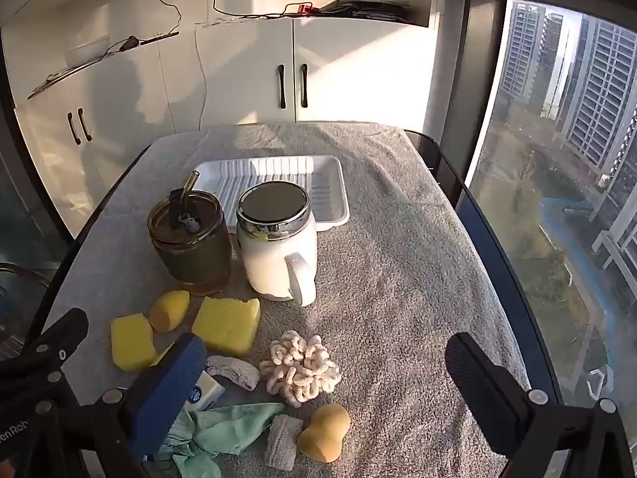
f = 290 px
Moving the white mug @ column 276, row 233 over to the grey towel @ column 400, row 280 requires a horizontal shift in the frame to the right.
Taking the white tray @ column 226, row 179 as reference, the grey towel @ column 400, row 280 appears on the right side in the photo.
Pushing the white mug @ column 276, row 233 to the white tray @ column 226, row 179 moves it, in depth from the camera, farther
